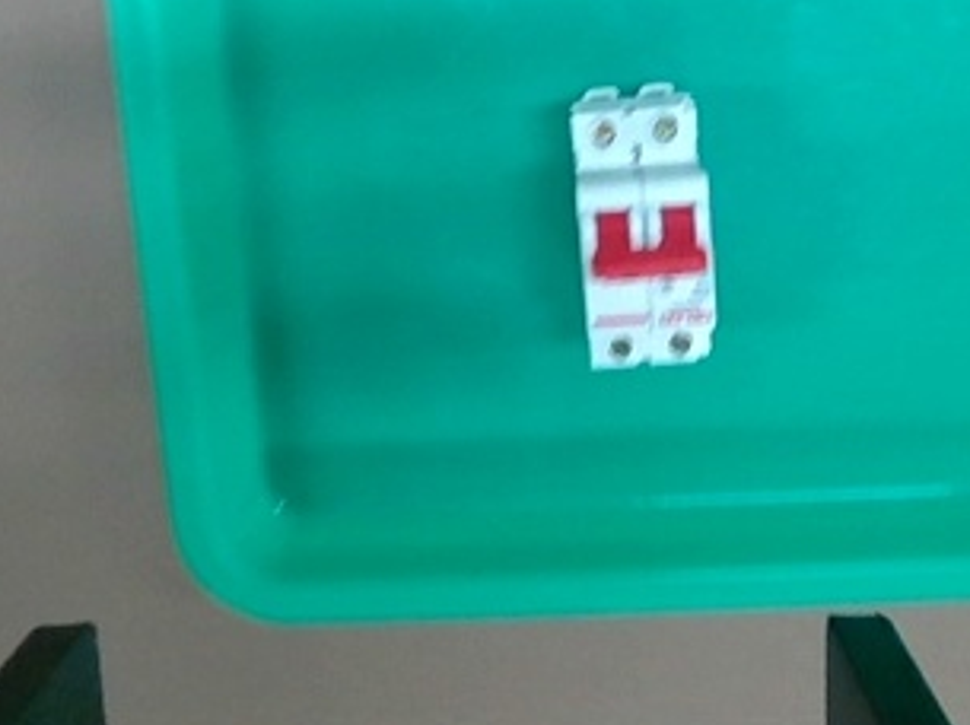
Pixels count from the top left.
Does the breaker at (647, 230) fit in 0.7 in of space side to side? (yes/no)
no
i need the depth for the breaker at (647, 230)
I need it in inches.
~13.3 in
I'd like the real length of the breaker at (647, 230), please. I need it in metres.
~0.079 m
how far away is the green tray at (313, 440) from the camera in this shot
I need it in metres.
~0.420 m
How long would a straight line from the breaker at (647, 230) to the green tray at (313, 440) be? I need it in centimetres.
~15.4 cm
